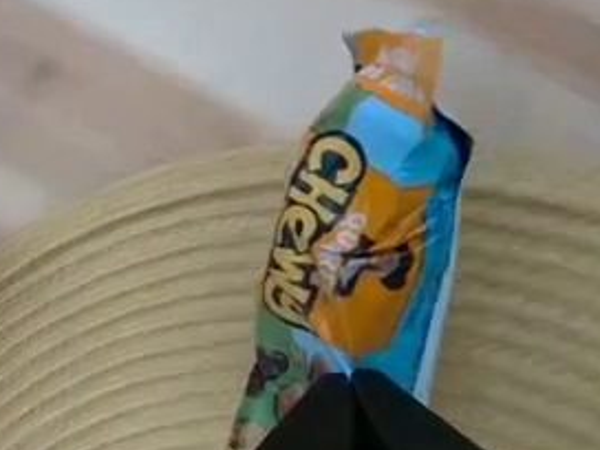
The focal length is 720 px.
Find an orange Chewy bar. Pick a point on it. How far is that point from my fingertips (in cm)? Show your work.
Where the fingertips would meet: at (356, 408), depth ≈ 11.0 cm
Orange Chewy bar: at (347, 241), depth ≈ 10.7 cm
Forward = object depth - fingertip depth = 10.7 - 11.0 = -0.3 cm
Right of the fingertips ≈ -0.2 cm
Down from the fingertips ≈ -2.5 cm
Total distance = √(forward² + right² + down²) = √((-0.3)² + (-0.2)² + (-2.5)²) = 2.5 cm
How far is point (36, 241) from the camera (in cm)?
17.0
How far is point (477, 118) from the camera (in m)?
0.128
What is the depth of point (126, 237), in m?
0.159
